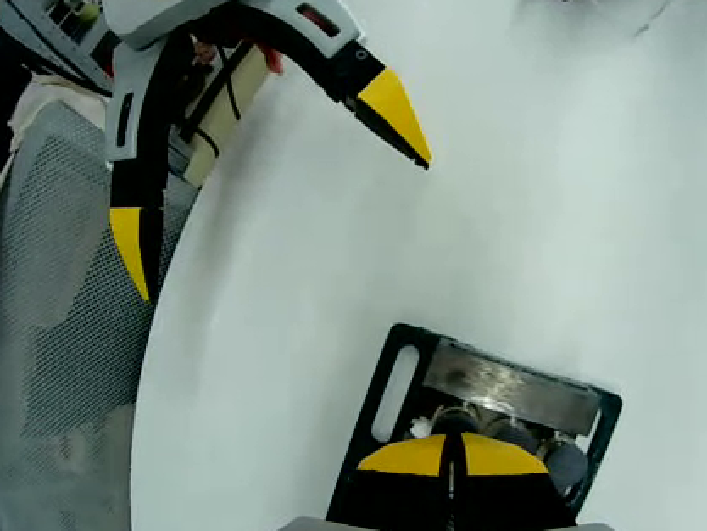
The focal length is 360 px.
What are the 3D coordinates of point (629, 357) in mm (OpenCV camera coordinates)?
(150, 53, 152)

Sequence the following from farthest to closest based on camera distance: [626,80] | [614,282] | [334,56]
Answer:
[626,80], [614,282], [334,56]

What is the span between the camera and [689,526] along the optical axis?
0.348 ft

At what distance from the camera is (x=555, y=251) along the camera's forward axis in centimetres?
17.9

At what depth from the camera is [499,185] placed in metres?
0.20

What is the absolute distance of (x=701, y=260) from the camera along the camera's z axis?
14.5cm

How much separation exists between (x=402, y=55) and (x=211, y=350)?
254mm

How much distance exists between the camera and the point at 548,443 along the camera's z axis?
0.380ft

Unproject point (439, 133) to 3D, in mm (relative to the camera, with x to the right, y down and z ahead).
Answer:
(53, -86, 216)

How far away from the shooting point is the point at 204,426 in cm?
22.3

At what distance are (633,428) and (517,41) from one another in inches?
11.18

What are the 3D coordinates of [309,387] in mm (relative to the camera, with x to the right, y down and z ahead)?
(-29, 71, 205)

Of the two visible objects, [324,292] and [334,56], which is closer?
[334,56]

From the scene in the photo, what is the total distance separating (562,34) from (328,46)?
8.06 inches

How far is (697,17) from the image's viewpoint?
0.17 meters

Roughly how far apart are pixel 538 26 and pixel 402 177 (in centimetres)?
17.9

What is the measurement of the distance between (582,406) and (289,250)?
0.612 feet

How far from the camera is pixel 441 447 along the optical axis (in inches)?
3.69

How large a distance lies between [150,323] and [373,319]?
212 mm

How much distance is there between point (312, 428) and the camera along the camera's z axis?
7.84 inches

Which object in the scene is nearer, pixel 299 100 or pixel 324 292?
pixel 324 292

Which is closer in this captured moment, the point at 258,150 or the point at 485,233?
the point at 485,233

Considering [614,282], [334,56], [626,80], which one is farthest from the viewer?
[626,80]
